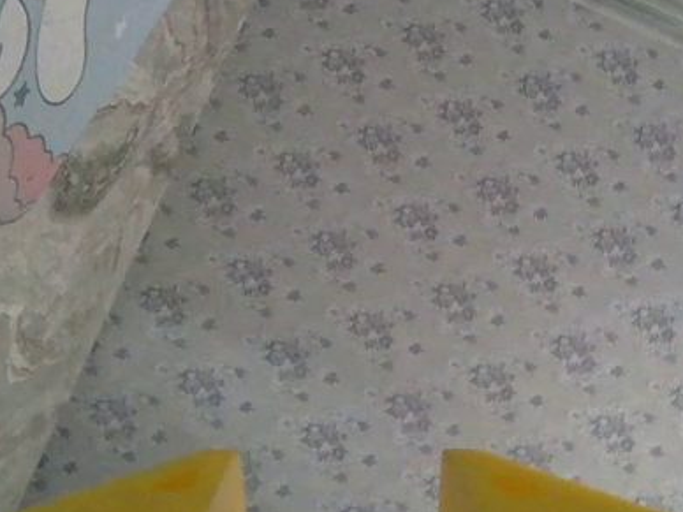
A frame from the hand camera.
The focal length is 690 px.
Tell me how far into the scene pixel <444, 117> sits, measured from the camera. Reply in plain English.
I'd estimate 69.5 centimeters.
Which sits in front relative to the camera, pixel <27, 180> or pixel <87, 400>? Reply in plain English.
Pixel <27, 180> sits closer.
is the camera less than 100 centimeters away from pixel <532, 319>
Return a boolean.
True
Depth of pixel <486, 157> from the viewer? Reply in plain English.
I'd say 69.6 centimeters.
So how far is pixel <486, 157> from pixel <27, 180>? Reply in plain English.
Estimated: 58.1 centimeters.
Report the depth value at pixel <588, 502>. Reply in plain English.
The camera is 7.4 centimeters from pixel <588, 502>.
